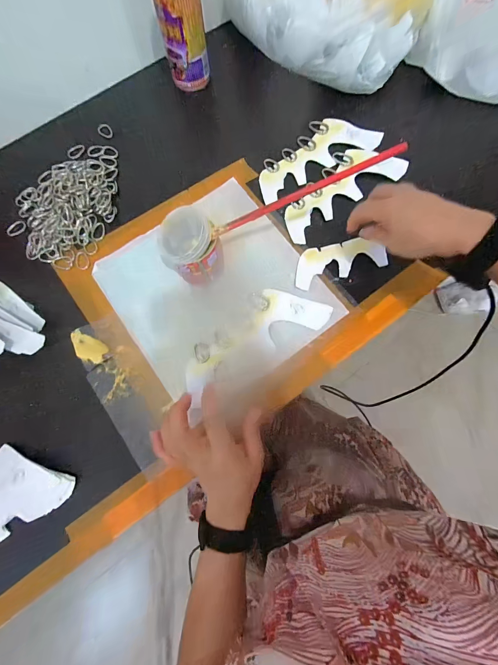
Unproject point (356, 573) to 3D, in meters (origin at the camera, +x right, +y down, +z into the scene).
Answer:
(0.081, 0.183, 0.202)

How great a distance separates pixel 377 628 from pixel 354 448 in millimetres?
271

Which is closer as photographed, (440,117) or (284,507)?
(284,507)

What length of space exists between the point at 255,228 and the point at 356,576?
16.00 inches

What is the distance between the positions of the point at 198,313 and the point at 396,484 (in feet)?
1.218

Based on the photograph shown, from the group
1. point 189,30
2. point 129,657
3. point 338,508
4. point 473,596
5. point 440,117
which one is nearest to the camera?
point 473,596

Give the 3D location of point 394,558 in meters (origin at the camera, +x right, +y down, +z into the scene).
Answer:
(0.110, 0.171, 0.202)

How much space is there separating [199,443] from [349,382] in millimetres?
888

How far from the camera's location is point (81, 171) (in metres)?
0.432

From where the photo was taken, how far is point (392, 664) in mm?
155

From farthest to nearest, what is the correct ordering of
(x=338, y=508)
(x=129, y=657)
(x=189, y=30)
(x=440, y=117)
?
(x=129, y=657), (x=440, y=117), (x=189, y=30), (x=338, y=508)

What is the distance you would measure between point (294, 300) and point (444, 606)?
0.308m

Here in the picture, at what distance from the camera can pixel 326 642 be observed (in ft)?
0.573

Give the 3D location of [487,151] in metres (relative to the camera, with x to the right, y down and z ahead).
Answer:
(0.421, -0.319, 0.497)

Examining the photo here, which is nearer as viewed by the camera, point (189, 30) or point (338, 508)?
point (338, 508)

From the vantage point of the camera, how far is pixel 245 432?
0.296m

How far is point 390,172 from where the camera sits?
1.445 ft

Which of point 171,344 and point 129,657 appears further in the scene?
point 129,657

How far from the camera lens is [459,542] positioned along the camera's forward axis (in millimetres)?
204

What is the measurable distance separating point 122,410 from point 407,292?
0.419 meters

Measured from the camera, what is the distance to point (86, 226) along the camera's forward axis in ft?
1.365

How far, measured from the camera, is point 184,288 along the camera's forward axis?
0.387 meters

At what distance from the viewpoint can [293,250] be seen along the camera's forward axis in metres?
0.401
